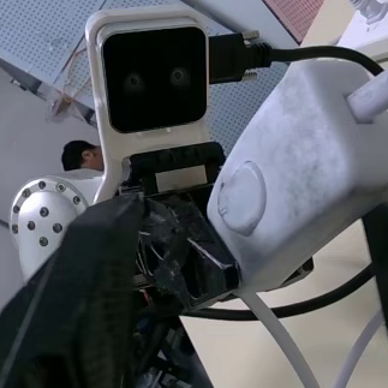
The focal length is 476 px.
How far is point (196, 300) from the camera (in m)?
0.110
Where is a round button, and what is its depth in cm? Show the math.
Position in the image: (244, 197)
Edges: (234, 230), (251, 163)
Span in the image = √((251 - 234)² + (230 - 163)²) = 69 px
True span ≈ 1.5 cm
Distance from the camera = focal length × true span / span in the image = 476 × 1.5 / 69 = 10.3 cm
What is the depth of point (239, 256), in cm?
9.8
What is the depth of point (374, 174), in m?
0.072
